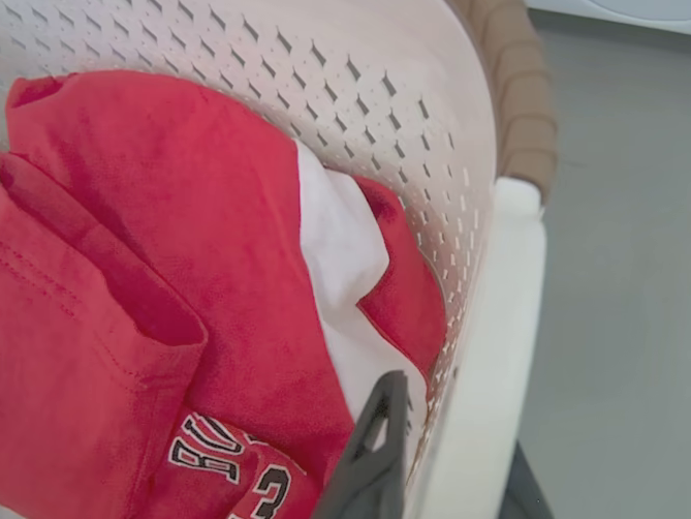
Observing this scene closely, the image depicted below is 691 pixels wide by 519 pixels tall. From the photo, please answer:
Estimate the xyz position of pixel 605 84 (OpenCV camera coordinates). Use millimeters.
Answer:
(133, -90, 251)

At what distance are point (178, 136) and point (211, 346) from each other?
0.076 m

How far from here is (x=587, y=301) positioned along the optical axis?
9.12 inches

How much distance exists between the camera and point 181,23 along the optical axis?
18.0 cm

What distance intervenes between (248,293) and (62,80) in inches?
4.20

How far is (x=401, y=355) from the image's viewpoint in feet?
0.626

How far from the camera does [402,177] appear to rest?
18.9cm

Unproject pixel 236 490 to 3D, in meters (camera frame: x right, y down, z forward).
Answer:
(-0.038, 0.082, 0.182)

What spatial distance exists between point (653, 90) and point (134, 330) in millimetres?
257

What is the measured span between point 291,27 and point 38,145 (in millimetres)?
106

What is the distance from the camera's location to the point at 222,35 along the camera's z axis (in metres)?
0.177

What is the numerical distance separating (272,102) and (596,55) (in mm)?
173

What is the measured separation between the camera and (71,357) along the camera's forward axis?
0.175 meters

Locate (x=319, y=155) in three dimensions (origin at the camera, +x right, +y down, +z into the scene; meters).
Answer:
(-0.009, -0.039, 0.204)

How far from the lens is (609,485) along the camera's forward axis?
211 mm

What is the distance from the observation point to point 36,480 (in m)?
0.182

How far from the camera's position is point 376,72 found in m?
0.154

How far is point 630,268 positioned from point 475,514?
21.2cm
